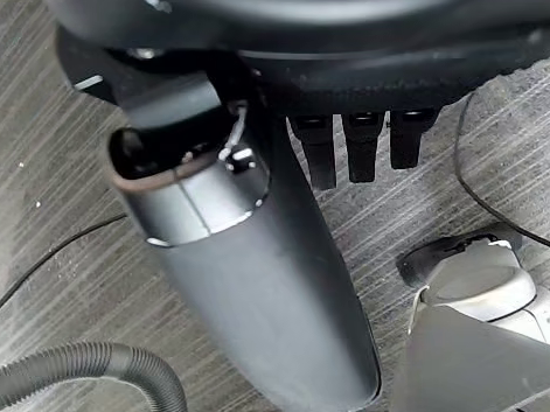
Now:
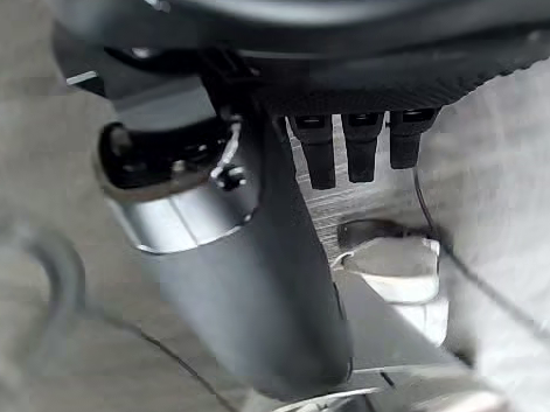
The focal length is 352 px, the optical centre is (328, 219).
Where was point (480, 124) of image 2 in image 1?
[492, 116]
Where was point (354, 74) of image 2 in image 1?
on the gripper
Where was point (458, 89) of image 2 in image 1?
on the gripper
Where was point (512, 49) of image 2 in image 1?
on the gripper
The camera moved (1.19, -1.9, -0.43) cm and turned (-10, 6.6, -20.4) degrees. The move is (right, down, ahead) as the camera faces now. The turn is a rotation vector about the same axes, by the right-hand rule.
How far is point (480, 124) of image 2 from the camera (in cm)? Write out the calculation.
Same point in image 1: (492, 116)
Lens distortion: small
Corrected for the turn = (492, 116) rotated by (10, -6.6, 20.4) degrees = (489, 112)
Disparity in y = 112 - 124 = -12 px
Pixels from centre = 112 - 219 = -107 px
Depth = (focal length * move down - pixels from centre * move ahead) / disparity = (352 * (-1.9) - (-107) * (-0.43)) / (-12) = (-668.8 - 46.01) / (-12) = -714.81 / (-12) = 59.6 cm
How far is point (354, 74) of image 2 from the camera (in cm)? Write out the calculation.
Same point in image 1: it moves with the camera, so can't triangulate
Depth by eye ~ 6.1 cm
